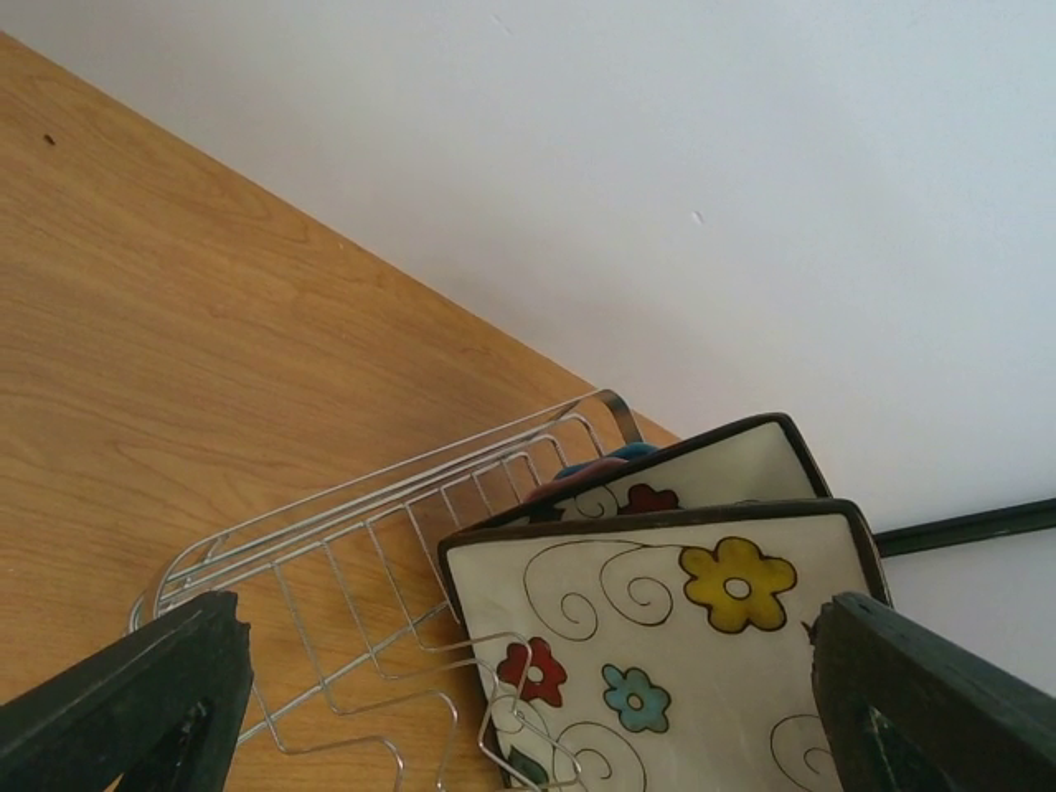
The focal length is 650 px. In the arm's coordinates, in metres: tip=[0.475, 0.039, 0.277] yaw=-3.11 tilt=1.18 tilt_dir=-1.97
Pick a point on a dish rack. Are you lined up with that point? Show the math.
Dish rack: at (332, 573)
Going straight down, the gripper lands at: (61, 739)
Error right in the image: about 0.104 m
Error up in the image: about 0.089 m
Image right, in the arm's axes = (cos(yaw), sin(yaw)) = (cos(-3.11), sin(-3.11)) = (-1.000, -0.032)
Image up, in the arm's axes = (-sin(yaw), cos(yaw)) = (0.032, -1.000)
Move = error right * image right + error up * image up = 0.104 * (-1.000, -0.032) + 0.089 * (0.032, -1.000) = (-0.101, -0.092) m
Goal = tip + move = (0.475, 0.039) + (-0.101, -0.092) = (0.374, -0.053) m
Distance to move = sqrt((-0.101)^2 + (-0.092)^2) = 0.137 m
Lined up (within 0.02 m)? 0.137 >= 0.02, so no
